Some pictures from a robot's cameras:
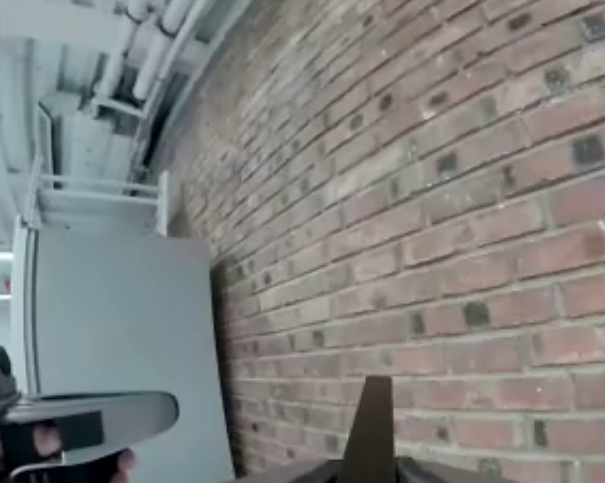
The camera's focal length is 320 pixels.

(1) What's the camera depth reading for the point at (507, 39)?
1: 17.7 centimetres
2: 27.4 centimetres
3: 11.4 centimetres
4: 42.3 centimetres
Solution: 4: 42.3 centimetres
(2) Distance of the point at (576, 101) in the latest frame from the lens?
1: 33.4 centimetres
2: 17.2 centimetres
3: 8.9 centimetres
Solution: 1: 33.4 centimetres
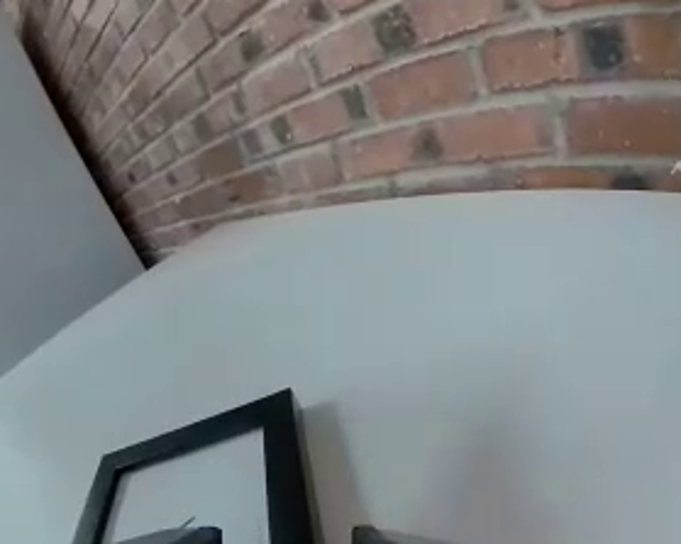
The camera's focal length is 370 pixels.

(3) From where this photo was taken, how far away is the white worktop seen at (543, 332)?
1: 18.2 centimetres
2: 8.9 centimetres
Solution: 1: 18.2 centimetres
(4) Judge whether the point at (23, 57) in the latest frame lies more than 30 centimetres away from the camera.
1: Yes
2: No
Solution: 1: Yes
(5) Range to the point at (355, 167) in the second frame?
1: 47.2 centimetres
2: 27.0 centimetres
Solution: 1: 47.2 centimetres
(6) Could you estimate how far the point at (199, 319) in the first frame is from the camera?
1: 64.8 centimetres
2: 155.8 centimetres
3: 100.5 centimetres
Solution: 3: 100.5 centimetres
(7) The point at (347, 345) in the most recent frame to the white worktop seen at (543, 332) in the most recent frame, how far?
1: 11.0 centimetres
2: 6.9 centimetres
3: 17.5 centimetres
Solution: 1: 11.0 centimetres
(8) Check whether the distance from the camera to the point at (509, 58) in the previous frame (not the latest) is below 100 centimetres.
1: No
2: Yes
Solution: 2: Yes
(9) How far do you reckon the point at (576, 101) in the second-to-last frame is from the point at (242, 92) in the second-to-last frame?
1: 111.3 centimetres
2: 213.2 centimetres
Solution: 1: 111.3 centimetres
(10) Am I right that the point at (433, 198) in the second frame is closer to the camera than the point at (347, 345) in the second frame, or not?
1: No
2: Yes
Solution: 1: No
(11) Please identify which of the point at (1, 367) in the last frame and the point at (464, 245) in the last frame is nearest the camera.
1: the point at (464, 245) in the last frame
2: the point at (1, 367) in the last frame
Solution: 1: the point at (464, 245) in the last frame
